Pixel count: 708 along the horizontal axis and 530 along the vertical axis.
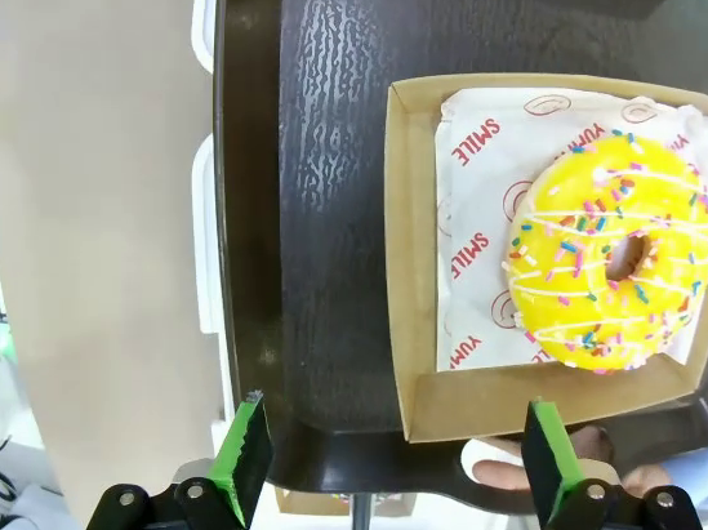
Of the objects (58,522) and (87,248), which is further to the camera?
(58,522)

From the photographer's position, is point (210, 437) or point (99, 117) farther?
point (210, 437)

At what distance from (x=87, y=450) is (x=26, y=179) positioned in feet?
1.060

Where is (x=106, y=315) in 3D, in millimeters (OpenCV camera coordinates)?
(-247, 48, 423)

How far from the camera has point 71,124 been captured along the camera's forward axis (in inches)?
14.47

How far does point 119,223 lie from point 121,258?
3.3 cm

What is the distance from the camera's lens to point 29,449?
63.52 inches

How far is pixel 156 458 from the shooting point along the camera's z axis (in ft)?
1.563

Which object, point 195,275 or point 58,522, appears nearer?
point 195,275

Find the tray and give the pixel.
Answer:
(317, 161)

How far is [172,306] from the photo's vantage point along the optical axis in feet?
1.376

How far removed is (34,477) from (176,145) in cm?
214.2

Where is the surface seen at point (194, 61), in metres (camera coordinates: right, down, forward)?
(-0.134, -0.172, 0.354)

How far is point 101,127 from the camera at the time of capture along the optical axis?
0.369 meters

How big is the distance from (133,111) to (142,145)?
1.24 inches

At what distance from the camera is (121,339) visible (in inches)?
16.95

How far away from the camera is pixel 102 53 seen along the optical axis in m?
0.349

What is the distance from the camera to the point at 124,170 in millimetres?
382
